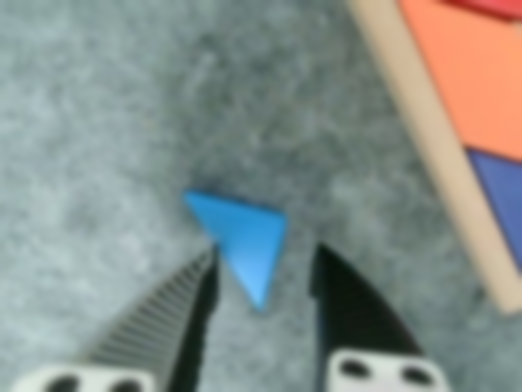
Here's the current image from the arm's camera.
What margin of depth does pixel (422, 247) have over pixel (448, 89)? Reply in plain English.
0.8 in farther.
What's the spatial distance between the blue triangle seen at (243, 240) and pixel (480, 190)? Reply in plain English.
Just about 3.0 in.
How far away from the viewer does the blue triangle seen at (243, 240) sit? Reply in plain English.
Somewhere near 4.8 in.
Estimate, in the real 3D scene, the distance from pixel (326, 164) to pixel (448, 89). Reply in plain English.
About 1.6 in apart.
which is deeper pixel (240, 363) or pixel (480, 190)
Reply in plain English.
pixel (240, 363)
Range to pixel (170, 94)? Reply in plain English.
Approximately 4.5 in.
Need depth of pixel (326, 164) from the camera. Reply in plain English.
4.7 in or so.
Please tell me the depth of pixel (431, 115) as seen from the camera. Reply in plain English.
Somewhere near 4.2 in.
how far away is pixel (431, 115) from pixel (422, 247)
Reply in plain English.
Around 1.8 in, point to point.
